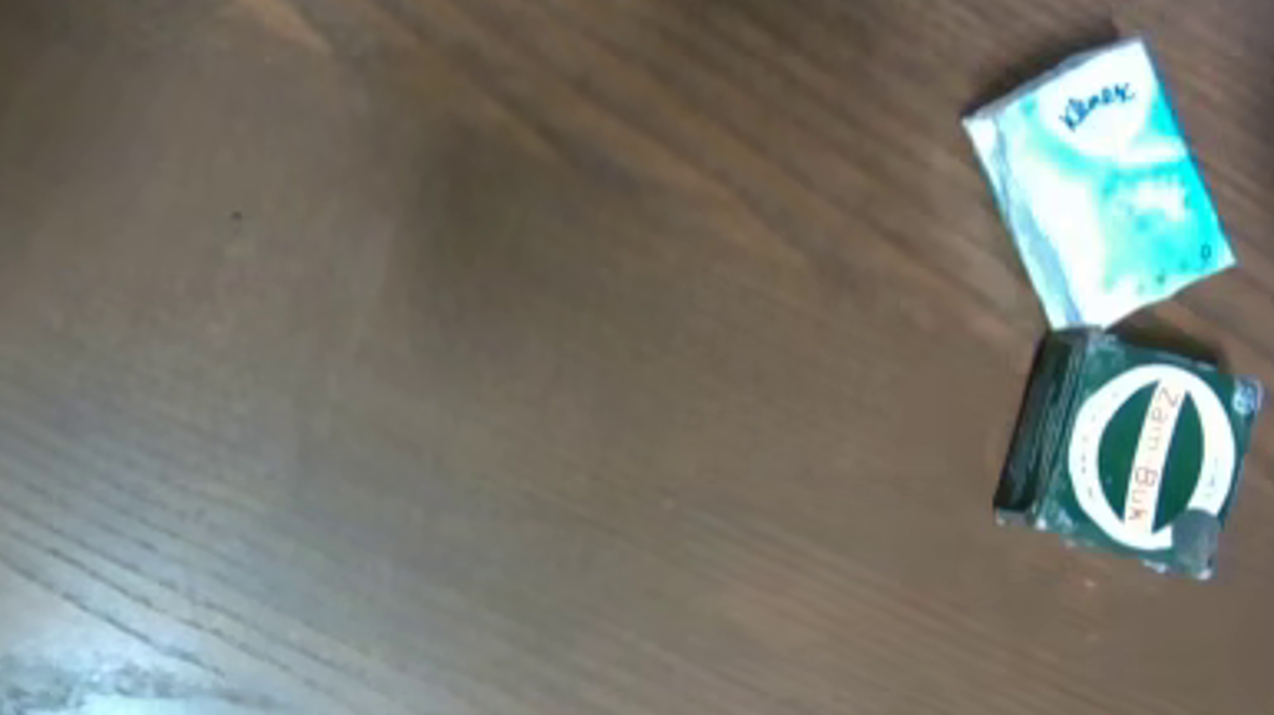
| depth of the green packet at (1120,478) (centimetres) | 32.4 |
| object width the mint-green crinkled plastic packet at (1106,203) (centimetres) | 5.6 |
| width of the green packet at (1120,478) in scene (centimetres) | 6.6 |
| the mint-green crinkled plastic packet at (1106,203) depth (from camera) (centimetres) | 33.1 |
